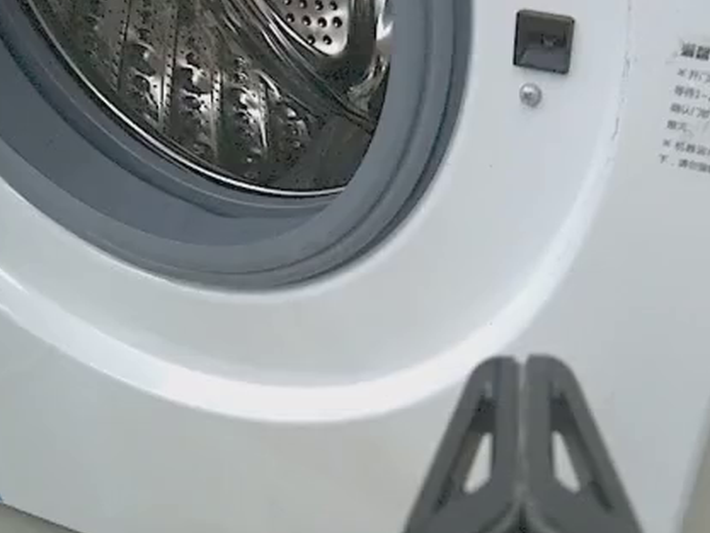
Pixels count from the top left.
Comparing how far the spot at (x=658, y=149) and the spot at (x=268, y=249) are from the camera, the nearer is the spot at (x=658, y=149).
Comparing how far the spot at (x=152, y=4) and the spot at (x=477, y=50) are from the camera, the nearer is the spot at (x=477, y=50).
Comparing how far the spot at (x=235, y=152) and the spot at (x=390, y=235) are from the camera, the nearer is the spot at (x=390, y=235).
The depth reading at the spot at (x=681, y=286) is 32.1 centimetres.
